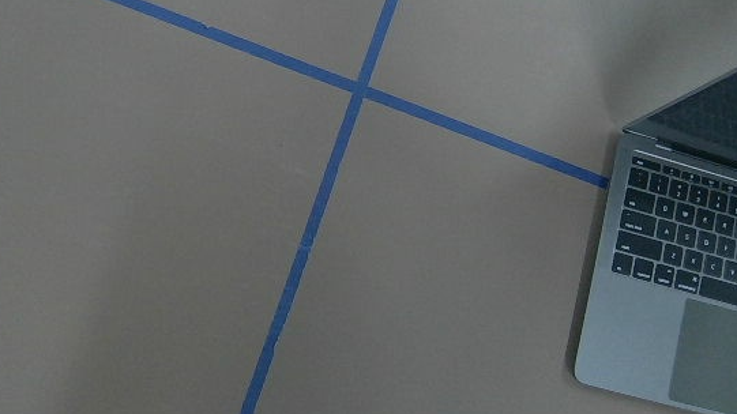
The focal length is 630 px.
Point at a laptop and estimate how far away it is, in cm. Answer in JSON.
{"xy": [672, 334], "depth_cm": 52.6}
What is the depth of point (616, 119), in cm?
54.7
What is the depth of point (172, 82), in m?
0.50
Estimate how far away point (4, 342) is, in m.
0.46
